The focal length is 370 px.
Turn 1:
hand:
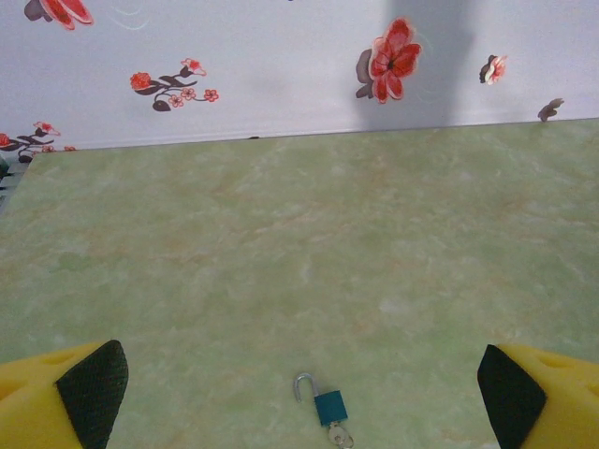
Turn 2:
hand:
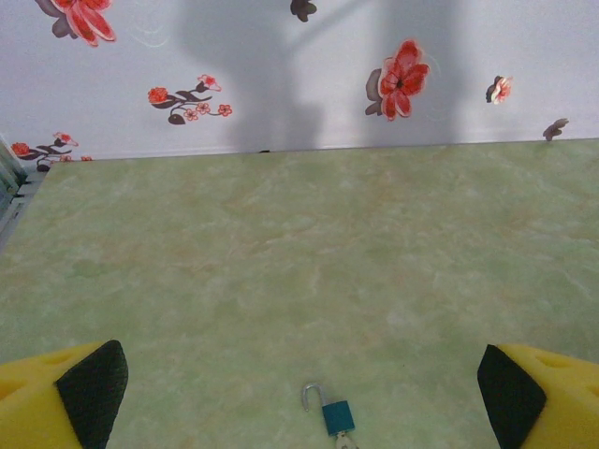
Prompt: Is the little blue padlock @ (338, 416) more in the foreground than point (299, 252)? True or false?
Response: True

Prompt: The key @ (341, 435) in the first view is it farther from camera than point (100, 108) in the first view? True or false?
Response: False

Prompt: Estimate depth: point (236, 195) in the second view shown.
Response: That's 53.5cm.

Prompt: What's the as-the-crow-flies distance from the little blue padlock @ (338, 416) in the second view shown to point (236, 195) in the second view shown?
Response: Close to 32.4cm.

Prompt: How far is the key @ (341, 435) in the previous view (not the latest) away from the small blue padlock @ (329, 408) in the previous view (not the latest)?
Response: Looks like 2.3cm.

